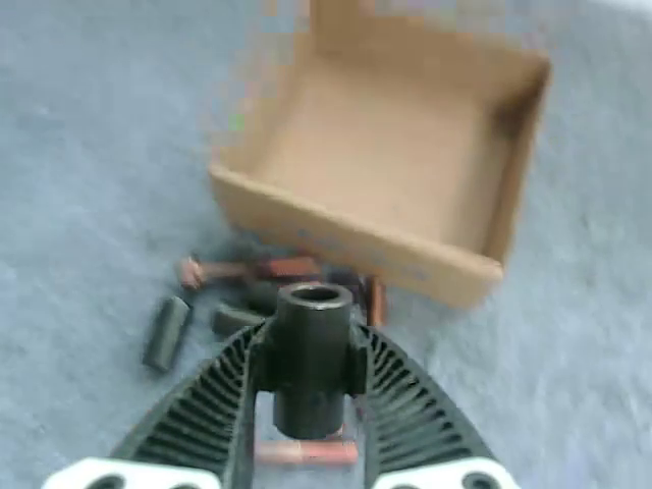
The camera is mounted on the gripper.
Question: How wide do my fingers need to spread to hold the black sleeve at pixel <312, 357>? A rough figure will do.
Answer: Probably around 2 cm.

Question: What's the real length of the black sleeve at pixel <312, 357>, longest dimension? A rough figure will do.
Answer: I make the black sleeve at pixel <312, 357> about 4 cm.

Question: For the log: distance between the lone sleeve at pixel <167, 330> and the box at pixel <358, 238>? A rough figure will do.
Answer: ~11 cm

